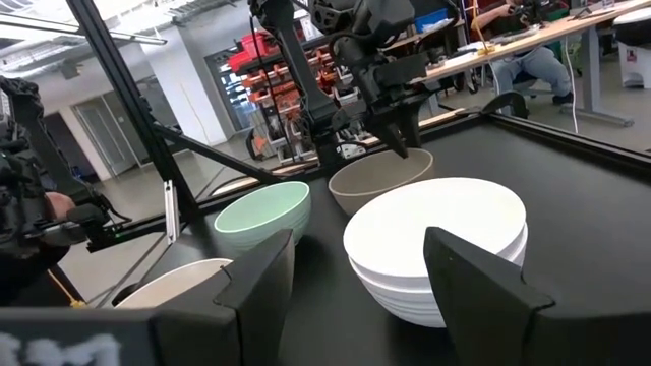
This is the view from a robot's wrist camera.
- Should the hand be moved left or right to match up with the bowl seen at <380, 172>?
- right
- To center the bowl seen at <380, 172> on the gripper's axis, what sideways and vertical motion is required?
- right by 7.2 cm / down by 10.5 cm
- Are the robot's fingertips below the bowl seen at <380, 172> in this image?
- yes
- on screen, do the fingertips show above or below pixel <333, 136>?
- below
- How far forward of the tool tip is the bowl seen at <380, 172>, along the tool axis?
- about 38.3 cm
